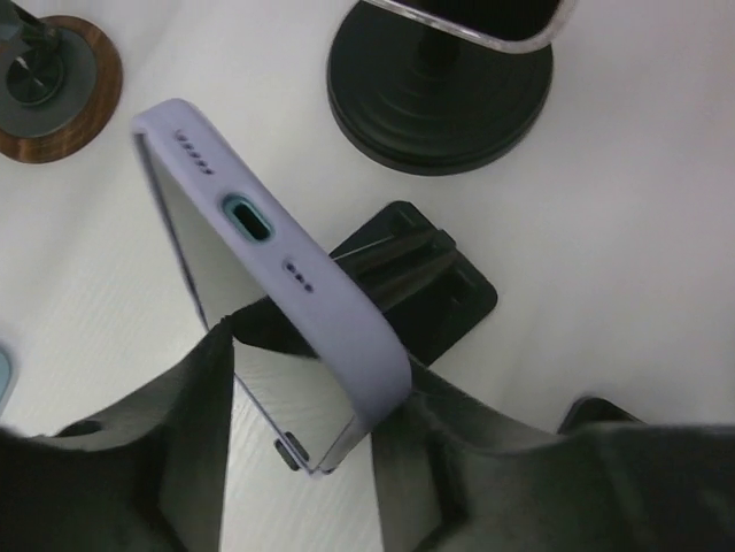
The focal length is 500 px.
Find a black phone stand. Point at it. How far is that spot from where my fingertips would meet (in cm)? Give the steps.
Where the fingertips would meet: pixel (301, 333), depth ≈ 15.0 cm
Black phone stand: pixel (435, 98), depth ≈ 24.0 cm
Ahead = object depth − fingertip depth = 24.0 − 15.0 = 9.0 cm
Right of the fingertips ≈ 6.4 cm
Down from the fingertips ≈ -10.4 cm
Distance = √(ahead² + right² + down²) = √(9.0² + 6.4² + (-10.4)²) = 15.2 cm
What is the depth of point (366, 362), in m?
0.080
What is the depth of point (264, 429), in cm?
23.4
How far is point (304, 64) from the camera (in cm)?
27.2
